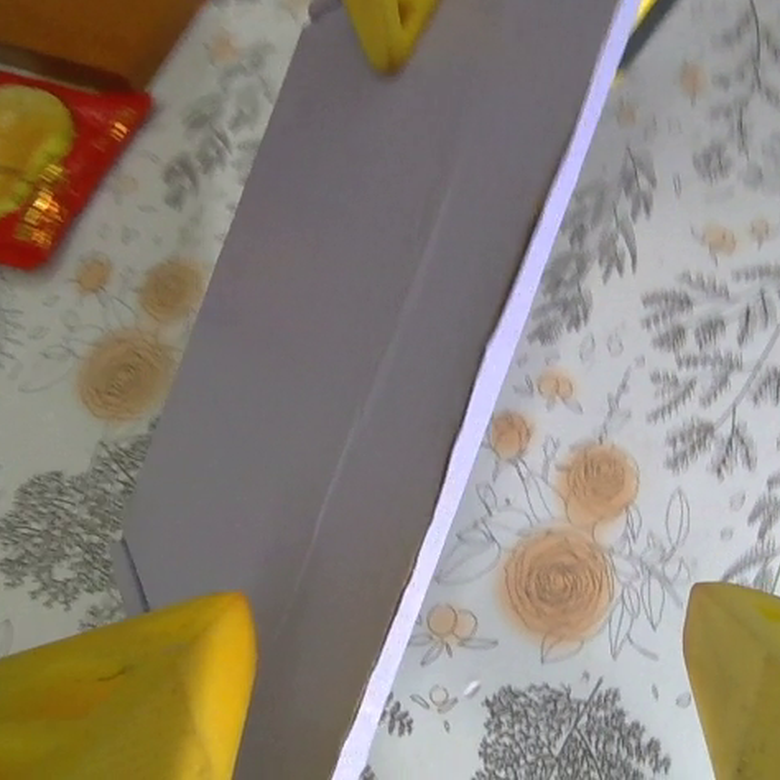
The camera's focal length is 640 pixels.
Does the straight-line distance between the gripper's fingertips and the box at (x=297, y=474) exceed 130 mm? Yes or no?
No.
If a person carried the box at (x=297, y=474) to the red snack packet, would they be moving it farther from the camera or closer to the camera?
Farther.
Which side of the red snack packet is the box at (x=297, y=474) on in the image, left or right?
Right.
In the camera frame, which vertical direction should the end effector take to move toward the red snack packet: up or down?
Up.
